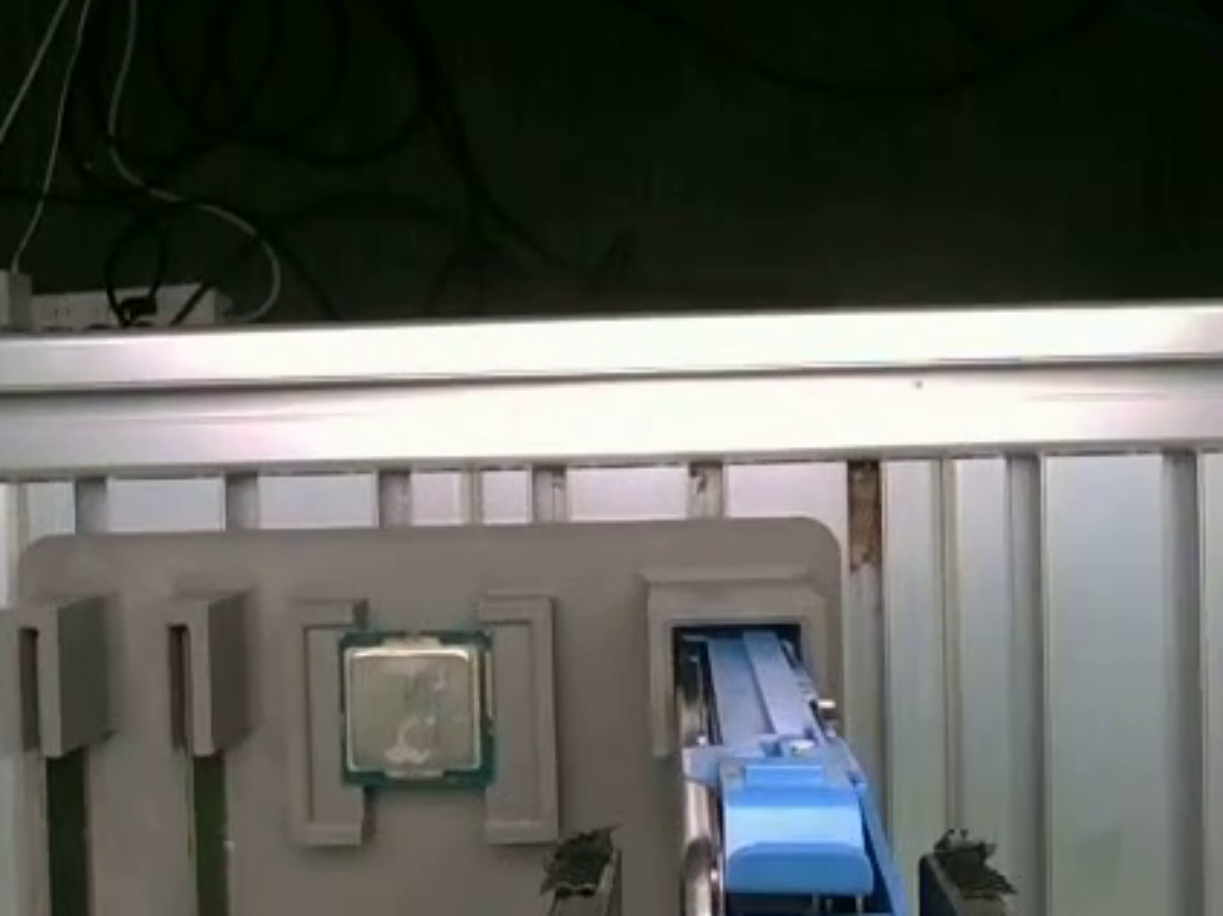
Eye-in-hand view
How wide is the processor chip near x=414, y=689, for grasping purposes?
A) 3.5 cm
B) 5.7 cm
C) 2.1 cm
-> A
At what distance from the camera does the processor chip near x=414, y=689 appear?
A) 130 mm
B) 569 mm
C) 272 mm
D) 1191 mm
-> C
